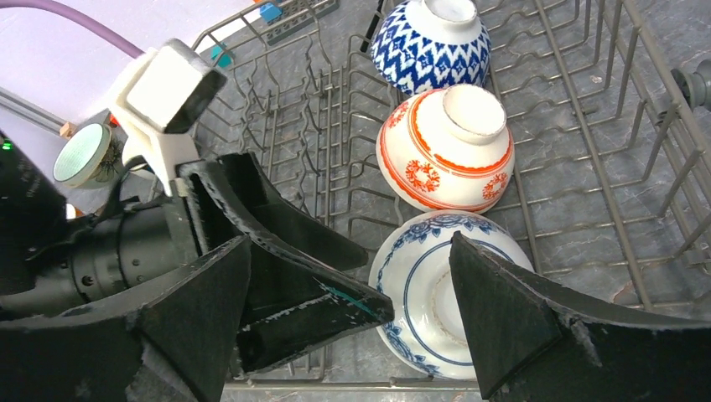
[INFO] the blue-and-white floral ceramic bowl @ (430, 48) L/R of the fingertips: right
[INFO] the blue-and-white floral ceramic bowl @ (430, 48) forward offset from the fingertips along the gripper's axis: 21 cm
